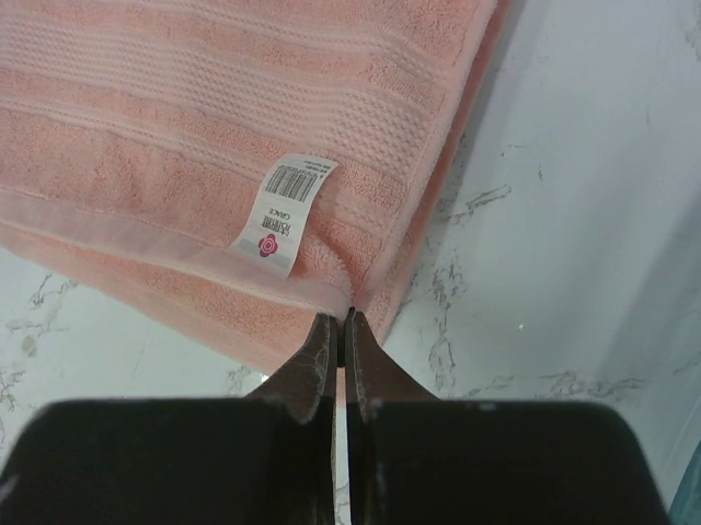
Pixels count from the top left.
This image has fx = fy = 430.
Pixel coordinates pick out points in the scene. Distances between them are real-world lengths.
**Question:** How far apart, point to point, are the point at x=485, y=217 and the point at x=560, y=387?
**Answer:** 0.077 meters.

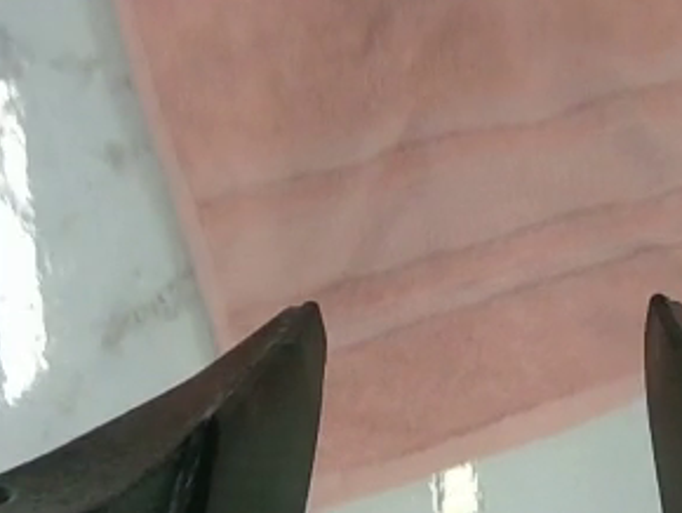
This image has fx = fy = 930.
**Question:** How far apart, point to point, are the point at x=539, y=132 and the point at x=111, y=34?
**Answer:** 0.155 meters.

